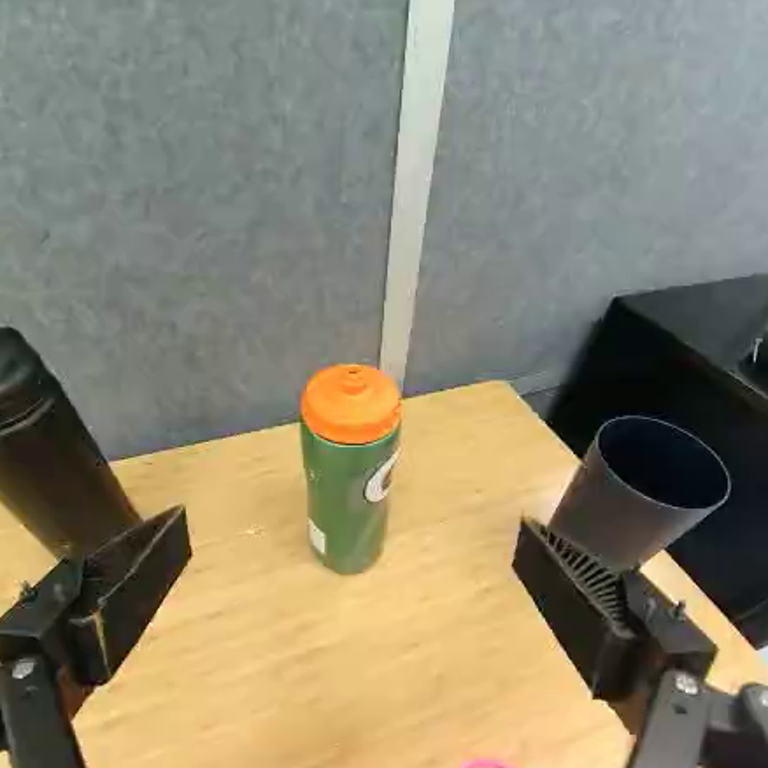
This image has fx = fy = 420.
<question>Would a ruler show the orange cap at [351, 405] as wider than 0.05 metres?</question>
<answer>Yes</answer>
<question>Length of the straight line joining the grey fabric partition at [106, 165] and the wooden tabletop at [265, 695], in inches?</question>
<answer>Roughly 17.7 inches</answer>
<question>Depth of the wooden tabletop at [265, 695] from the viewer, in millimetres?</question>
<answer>Roughly 335 millimetres</answer>
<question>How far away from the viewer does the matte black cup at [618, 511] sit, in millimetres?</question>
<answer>Roughly 299 millimetres</answer>
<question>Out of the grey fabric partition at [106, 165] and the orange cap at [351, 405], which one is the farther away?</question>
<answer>The grey fabric partition</answer>
